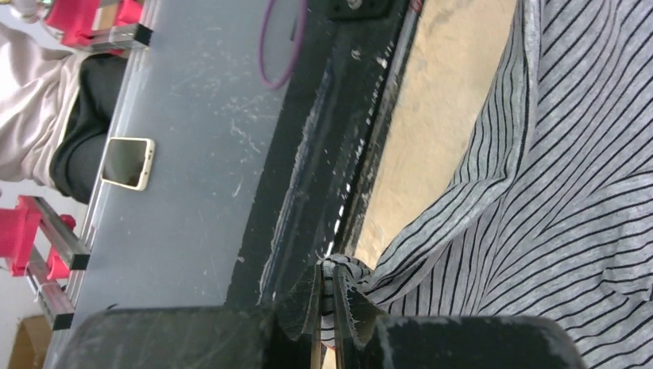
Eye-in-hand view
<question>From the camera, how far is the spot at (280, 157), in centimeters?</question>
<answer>34.9 cm.</answer>
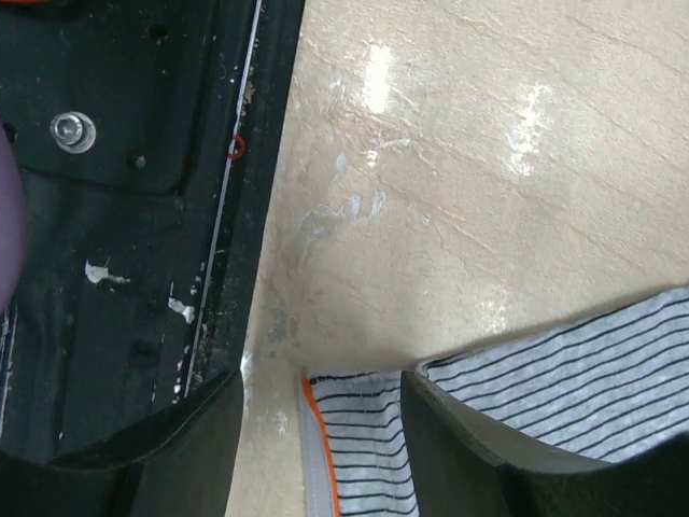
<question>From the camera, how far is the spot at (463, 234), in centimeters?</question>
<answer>17.5 cm.</answer>
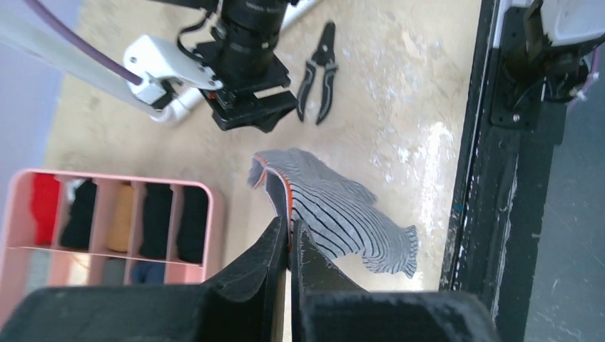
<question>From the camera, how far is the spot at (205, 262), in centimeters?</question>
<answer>42.6 cm.</answer>
